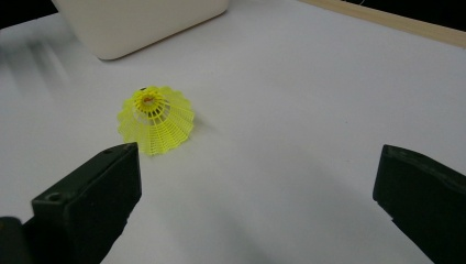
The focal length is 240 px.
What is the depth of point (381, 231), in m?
0.157
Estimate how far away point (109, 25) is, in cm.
30.8
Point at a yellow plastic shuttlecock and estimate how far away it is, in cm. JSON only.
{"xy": [156, 116], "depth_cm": 24.8}
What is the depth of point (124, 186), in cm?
7.7
